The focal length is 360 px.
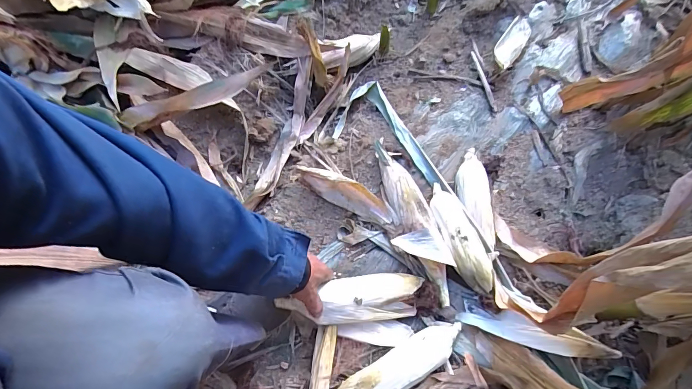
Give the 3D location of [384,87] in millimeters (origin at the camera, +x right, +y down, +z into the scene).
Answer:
(99, -278, 943)

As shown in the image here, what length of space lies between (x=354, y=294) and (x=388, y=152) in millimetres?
344

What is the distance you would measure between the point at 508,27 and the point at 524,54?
10.3 centimetres

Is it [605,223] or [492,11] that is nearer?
[605,223]

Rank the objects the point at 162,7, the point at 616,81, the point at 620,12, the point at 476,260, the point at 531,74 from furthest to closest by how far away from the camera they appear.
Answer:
the point at 620,12 > the point at 531,74 > the point at 162,7 > the point at 616,81 > the point at 476,260

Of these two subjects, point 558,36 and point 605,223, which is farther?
point 558,36

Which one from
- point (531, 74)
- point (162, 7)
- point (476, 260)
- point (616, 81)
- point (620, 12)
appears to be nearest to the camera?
point (476, 260)

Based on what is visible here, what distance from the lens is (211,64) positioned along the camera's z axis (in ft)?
2.831

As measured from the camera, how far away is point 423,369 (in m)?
0.614

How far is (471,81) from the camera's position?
3.213 feet

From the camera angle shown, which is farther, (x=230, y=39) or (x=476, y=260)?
(x=230, y=39)

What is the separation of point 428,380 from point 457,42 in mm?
859

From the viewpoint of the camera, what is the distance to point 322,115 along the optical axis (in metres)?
0.902

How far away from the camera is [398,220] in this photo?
75.4 cm

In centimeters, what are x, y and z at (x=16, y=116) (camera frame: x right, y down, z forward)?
(-19.8, -4.7, 21.8)

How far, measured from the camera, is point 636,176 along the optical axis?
827mm

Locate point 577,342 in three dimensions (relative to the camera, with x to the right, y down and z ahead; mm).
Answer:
(333, 213, 520)

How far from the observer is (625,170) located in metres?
0.838

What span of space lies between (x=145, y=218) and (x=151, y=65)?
2.066 feet

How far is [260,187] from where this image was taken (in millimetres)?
799

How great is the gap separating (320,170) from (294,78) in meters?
0.297

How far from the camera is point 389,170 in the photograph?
80.7 cm

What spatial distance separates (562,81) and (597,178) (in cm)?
30.0
